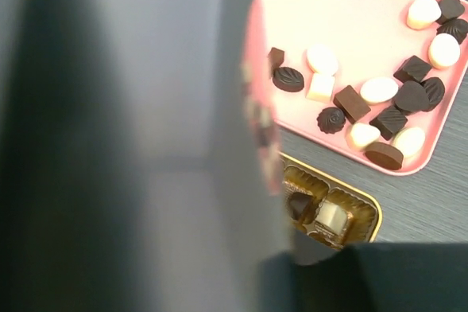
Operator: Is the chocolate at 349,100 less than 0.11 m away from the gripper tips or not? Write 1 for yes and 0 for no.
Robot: 0
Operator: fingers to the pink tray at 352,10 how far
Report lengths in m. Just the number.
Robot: 0.331
